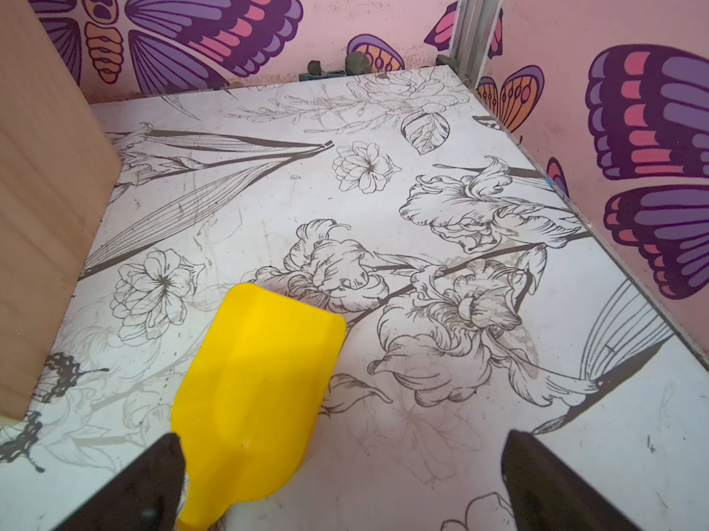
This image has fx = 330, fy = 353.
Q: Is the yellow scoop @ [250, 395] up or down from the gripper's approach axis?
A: down
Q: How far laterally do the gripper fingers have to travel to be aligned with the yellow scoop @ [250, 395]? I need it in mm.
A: left: 47 mm
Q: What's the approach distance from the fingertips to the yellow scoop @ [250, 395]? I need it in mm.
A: 55 mm
